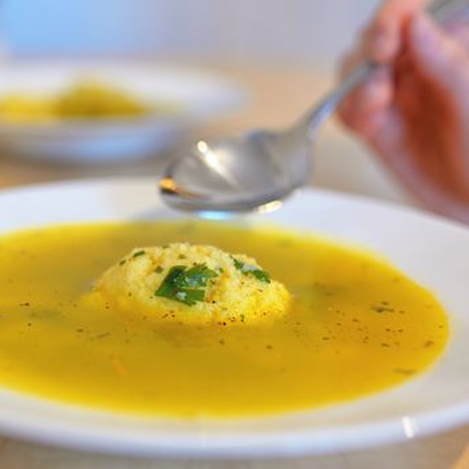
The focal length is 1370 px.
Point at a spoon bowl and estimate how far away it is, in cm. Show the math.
Position in the image: (239, 173)
Edge pixels: (161, 190), (311, 156)
Span in pixels = √((311 − 161)² + (190 − 156)²) = 154 px
Physical span ≈ 6.8 cm
Distance from the camera = focal length × physical span ÷ span in pixels = 1370 × 6.8 ÷ 154 = 60.5 cm
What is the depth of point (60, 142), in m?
0.717
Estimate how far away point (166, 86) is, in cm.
89.0
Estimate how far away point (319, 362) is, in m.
0.453
